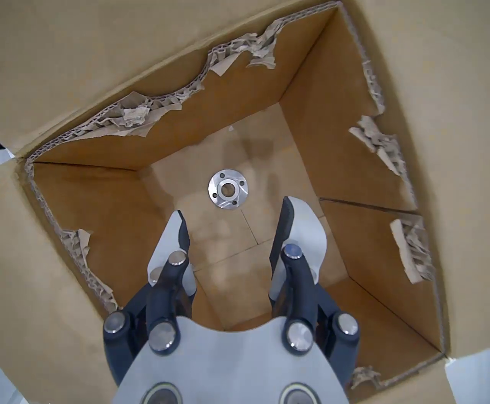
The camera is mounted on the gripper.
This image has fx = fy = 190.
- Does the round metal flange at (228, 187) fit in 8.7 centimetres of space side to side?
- Yep.
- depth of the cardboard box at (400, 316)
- 18.8 centimetres.
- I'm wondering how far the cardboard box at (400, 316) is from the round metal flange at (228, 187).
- 25.3 centimetres.
